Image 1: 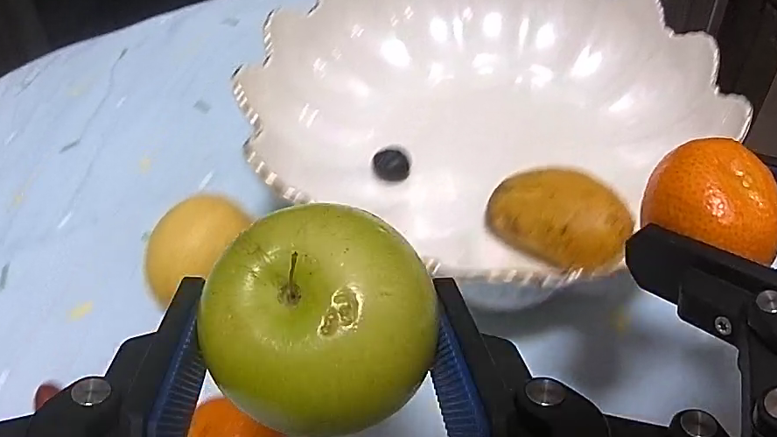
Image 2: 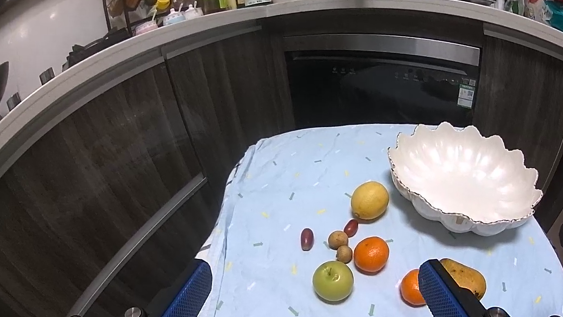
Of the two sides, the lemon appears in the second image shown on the right.
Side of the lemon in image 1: left.
